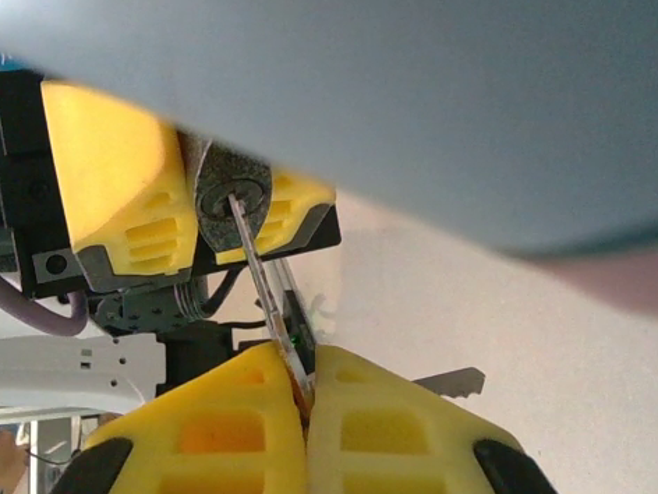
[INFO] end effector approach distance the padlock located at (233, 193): 2.0 centimetres
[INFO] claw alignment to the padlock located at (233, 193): left 1.3 centimetres / up 2.5 centimetres
